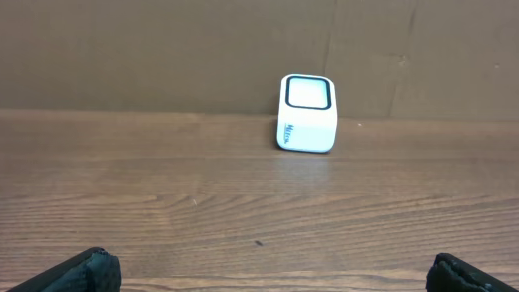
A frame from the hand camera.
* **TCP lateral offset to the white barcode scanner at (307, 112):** 5.6 centimetres right
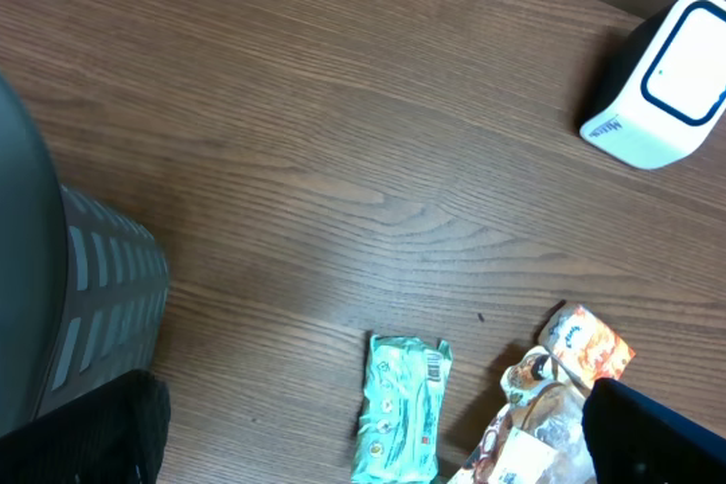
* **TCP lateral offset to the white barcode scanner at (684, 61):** 26.0 centimetres right
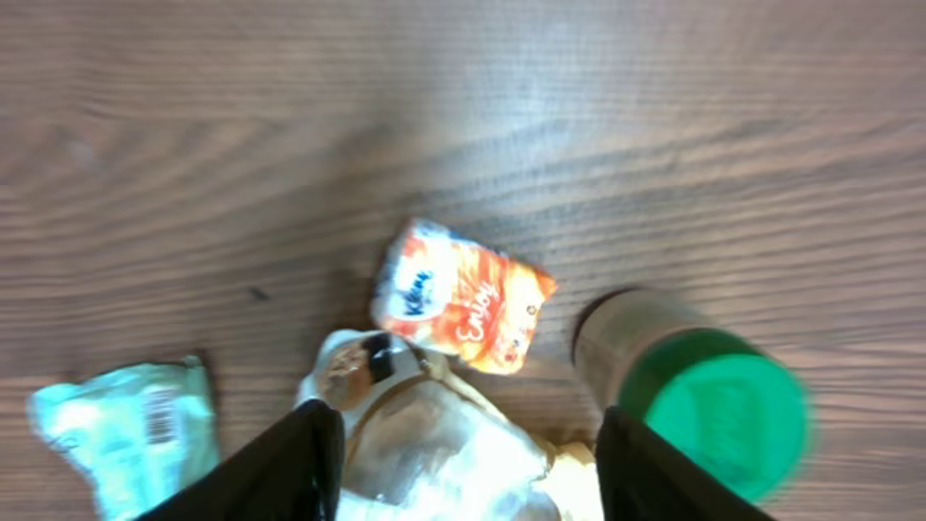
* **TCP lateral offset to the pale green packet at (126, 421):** 15.7 centimetres left
